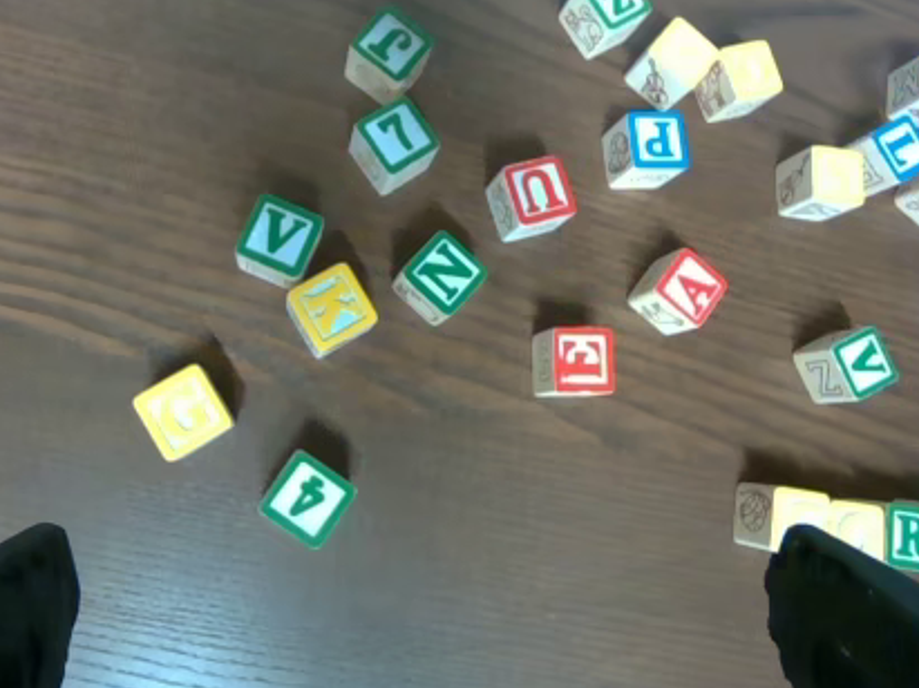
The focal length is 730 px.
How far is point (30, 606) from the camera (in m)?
0.09
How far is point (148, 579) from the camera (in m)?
0.31
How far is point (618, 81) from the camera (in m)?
0.40
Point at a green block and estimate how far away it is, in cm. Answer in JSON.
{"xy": [309, 497], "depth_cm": 30.1}
